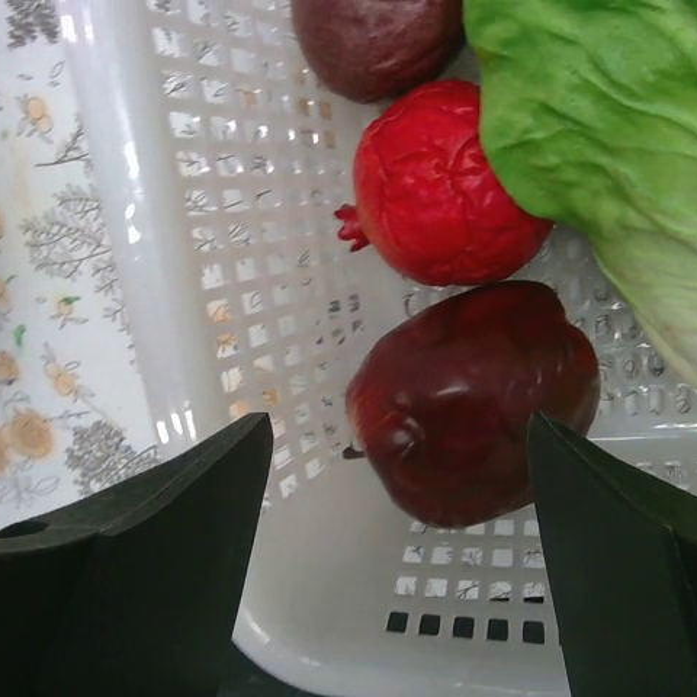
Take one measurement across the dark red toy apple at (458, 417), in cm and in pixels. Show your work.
True size ≈ 7.8 cm
Edges: (375, 468), (586, 340)
Size in pixels = √((586 - 375)² + (468 - 340)²) = 247 px
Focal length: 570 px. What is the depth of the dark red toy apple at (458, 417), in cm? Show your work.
Depth = focal length · true size / size in pixels = 570 · 7.8 / 247 = 18.0 cm
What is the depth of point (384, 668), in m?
0.166
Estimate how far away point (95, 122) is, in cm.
14.1
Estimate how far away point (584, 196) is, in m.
0.149
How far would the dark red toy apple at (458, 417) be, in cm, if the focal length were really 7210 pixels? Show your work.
Depth = focal length · true size / size in pixels = 7210 · 7.8 / 247 = 227.7 cm
